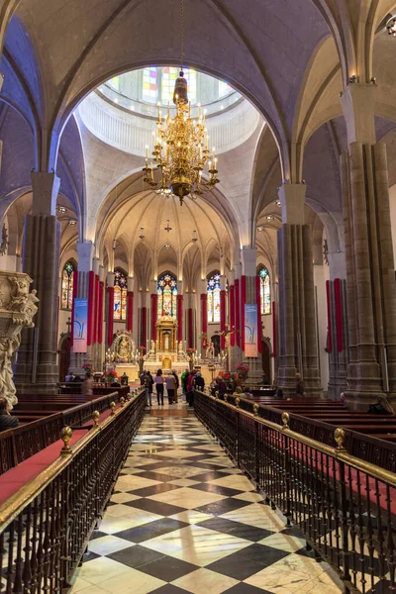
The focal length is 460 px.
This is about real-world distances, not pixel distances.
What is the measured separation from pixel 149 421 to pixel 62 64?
992cm

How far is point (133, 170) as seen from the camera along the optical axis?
73.9 feet

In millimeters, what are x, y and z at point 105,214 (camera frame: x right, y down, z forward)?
(-4719, -4215, 23531)

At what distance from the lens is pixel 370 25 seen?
28.6ft

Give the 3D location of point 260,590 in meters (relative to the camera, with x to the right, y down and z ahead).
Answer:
(0.35, 1.65, 2.60)

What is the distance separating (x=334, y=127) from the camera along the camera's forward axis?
16625 mm

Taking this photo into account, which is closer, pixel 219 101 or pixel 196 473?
pixel 196 473

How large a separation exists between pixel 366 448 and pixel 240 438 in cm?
252

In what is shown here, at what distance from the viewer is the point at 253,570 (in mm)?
2887

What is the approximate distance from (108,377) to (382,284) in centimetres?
1268

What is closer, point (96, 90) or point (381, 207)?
point (381, 207)

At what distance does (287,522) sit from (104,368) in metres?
21.4

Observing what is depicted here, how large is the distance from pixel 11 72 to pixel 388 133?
40.2ft

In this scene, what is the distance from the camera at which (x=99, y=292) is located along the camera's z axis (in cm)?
2522

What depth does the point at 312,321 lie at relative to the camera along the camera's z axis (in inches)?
526

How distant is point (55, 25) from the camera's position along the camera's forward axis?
457 inches

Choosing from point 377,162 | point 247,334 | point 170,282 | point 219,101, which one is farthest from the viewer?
point 170,282

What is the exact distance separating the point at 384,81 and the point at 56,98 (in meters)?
9.58

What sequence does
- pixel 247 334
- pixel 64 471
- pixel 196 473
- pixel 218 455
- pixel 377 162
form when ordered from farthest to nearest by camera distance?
pixel 247 334 > pixel 377 162 > pixel 218 455 > pixel 196 473 > pixel 64 471

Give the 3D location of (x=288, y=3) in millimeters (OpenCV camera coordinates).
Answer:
(2262, -7329, 11523)

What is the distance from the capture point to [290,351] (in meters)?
13.1

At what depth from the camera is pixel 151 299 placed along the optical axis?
3238cm

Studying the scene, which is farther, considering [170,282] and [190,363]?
[170,282]
